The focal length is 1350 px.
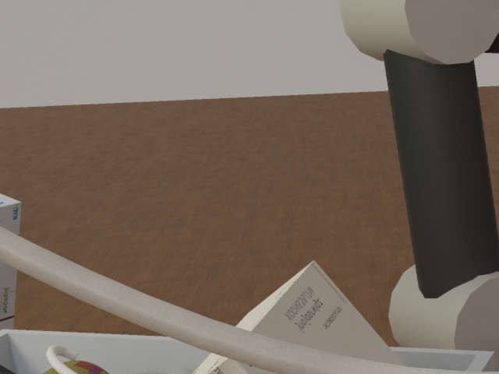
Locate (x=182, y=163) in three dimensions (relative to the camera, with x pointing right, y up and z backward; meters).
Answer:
(-0.170, 0.061, -3.446)

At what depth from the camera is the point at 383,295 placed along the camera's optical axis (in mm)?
1887

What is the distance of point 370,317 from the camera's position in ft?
5.80

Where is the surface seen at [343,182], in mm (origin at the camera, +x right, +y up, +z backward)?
(207, 9, -2972)

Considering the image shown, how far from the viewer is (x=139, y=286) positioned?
2026 millimetres

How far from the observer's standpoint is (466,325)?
1.25 m

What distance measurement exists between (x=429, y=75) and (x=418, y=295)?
0.22m

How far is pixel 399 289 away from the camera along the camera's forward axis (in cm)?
134.2

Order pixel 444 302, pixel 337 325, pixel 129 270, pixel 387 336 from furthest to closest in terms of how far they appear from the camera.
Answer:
pixel 129 270 → pixel 387 336 → pixel 444 302 → pixel 337 325

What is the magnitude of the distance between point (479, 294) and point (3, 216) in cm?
46.8

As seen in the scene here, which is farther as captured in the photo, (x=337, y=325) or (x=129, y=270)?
(x=129, y=270)

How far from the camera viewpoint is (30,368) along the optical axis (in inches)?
42.73

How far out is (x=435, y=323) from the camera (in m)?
1.28

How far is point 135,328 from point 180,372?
0.74m

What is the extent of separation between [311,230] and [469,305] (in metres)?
1.17

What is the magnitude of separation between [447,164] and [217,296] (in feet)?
2.44

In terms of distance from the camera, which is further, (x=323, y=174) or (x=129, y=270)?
(x=323, y=174)

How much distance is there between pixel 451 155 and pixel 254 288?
768mm

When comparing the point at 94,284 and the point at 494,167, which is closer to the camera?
the point at 94,284

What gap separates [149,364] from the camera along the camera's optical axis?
1.05 m

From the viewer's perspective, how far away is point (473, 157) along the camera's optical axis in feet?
4.11

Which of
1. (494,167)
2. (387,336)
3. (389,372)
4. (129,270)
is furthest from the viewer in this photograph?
(494,167)

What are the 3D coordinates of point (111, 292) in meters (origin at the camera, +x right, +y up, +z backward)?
(-0.046, -0.035, -0.452)
